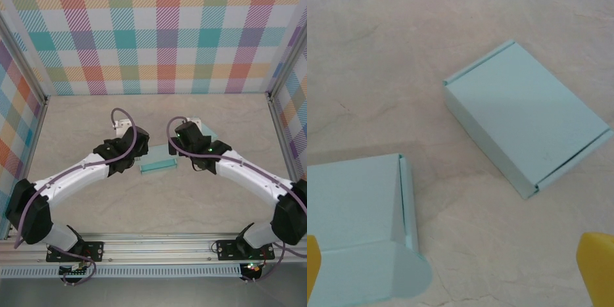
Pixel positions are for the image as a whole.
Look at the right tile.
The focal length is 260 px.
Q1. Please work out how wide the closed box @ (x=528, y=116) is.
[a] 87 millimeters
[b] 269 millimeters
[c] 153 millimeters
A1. c

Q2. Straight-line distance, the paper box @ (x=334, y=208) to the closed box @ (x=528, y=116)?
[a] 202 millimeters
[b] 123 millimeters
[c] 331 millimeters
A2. a

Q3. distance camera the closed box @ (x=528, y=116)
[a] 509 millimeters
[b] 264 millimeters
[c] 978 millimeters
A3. b

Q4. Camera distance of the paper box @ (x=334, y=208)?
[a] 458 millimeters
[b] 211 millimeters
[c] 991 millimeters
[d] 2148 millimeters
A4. b

